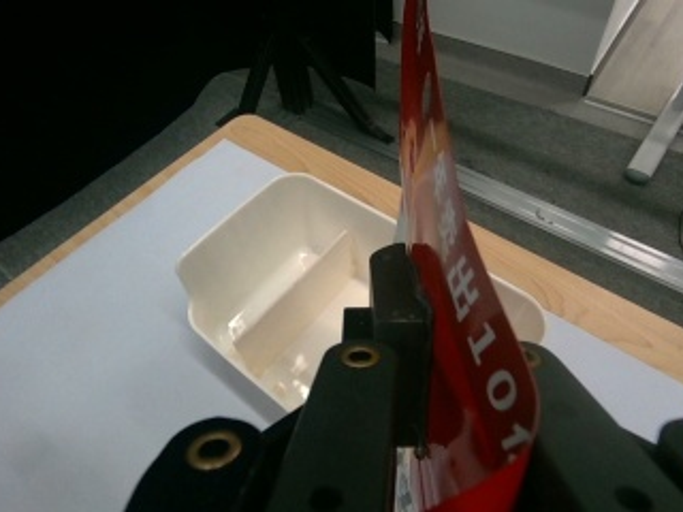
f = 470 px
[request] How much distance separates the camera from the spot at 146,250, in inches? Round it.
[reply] 18 in
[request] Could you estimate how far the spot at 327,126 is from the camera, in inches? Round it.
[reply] 62 in
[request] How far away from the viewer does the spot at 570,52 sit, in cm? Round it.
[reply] 147 cm
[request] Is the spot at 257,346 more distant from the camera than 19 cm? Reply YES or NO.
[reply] YES
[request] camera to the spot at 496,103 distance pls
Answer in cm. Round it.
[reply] 155 cm
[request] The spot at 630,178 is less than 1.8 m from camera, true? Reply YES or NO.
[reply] YES
